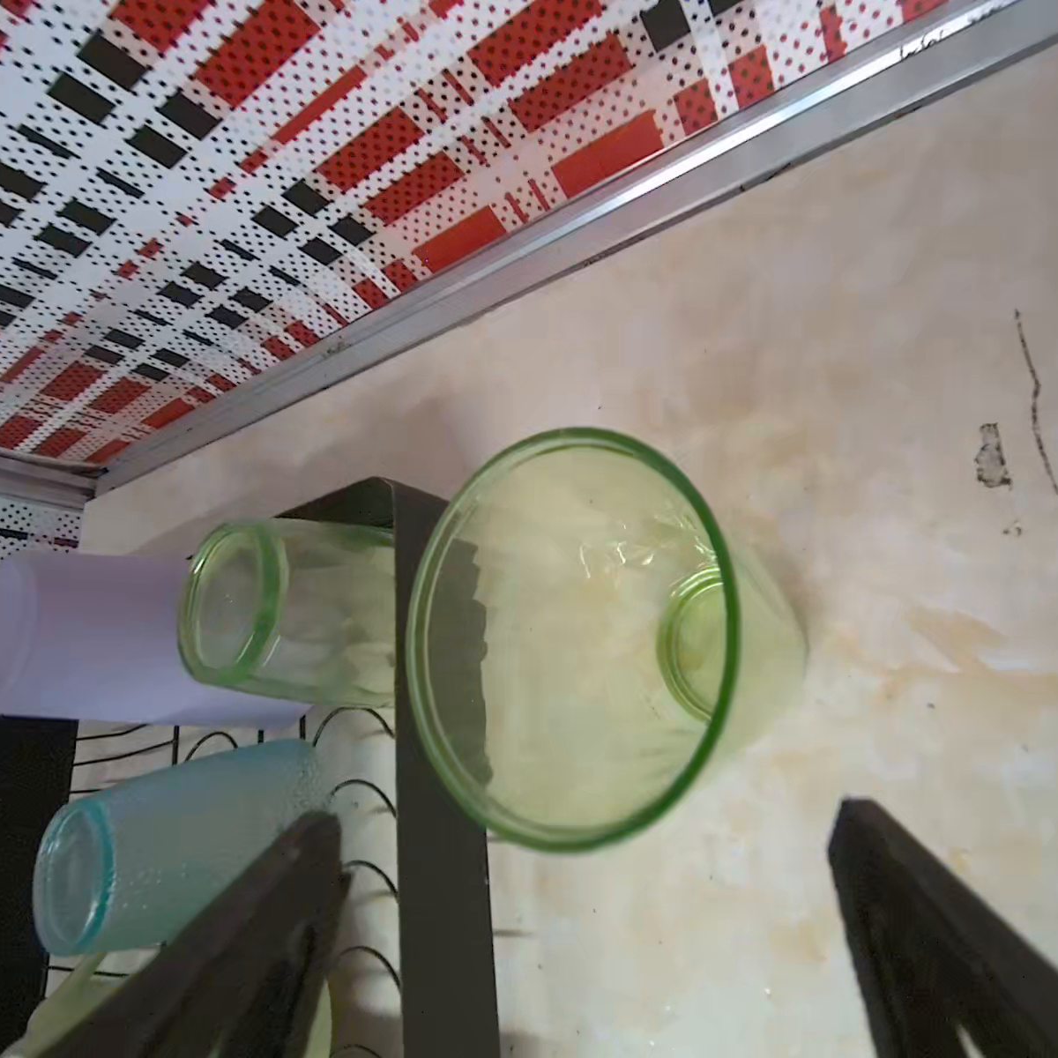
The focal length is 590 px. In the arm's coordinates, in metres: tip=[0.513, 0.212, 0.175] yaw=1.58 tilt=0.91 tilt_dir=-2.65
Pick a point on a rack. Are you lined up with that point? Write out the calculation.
Rack: pixel (445, 869)
Going straight down, the gripper lands at: (636, 841)
Offset right in the picture: about -0.132 m
Offset up in the picture: about -0.033 m
Picture right, in the arm's axes = (cos(yaw), sin(yaw)) = (cos(1.58), sin(1.58)) = (-0.009, 1.000)
Picture up, in the arm's axes = (-sin(yaw), cos(yaw)) = (-1.000, -0.009)
Move = offset right * picture right + offset up * picture up = -0.132 * (-0.009, 1.000) + (-0.033) * (-1.000, -0.009) = (0.034, -0.132) m
New position = tip + move = (0.513, 0.212) + (0.034, -0.132) = (0.547, 0.080) m
Length of the move = sqrt(0.034^2 + (-0.132)^2) = 0.136 m
Lined up (within 0.02 m)? 0.136 >= 0.02, so no
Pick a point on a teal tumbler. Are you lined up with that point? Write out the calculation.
Teal tumbler: pixel (162, 853)
Going straight down, the gripper lands at: (636, 841)
Offset right in the picture: about -0.238 m
Offset up in the picture: about -0.030 m
Picture right, in the arm's axes = (cos(yaw), sin(yaw)) = (cos(1.58), sin(1.58)) = (-0.009, 1.000)
Picture up, in the arm's axes = (-sin(yaw), cos(yaw)) = (-1.000, -0.009)
Move = offset right * picture right + offset up * picture up = -0.238 * (-0.009, 1.000) + (-0.030) * (-1.000, -0.009) = (0.032, -0.238) m
New position = tip + move = (0.513, 0.212) + (0.032, -0.238) = (0.545, -0.026) m
Length of the move = sqrt(0.032^2 + (-0.238)^2) = 0.240 m
Lined up (within 0.02 m)? 0.240 >= 0.02, so no
